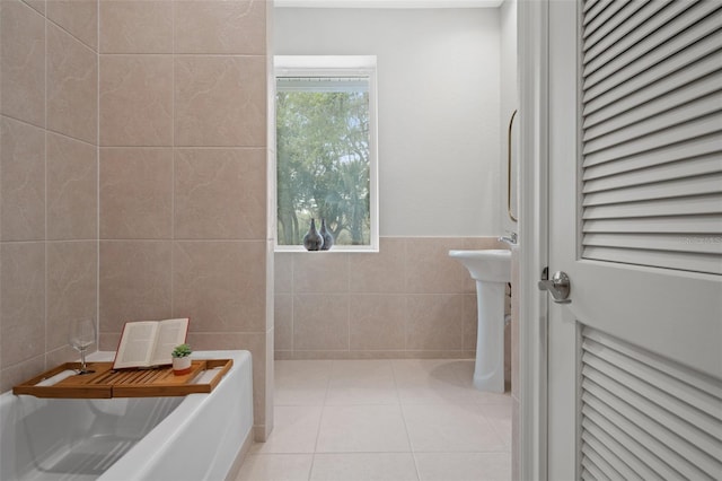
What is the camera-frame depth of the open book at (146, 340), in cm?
170.4
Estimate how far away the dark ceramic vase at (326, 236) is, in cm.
329.5
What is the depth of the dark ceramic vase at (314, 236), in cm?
325.0
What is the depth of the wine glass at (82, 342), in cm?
154.4
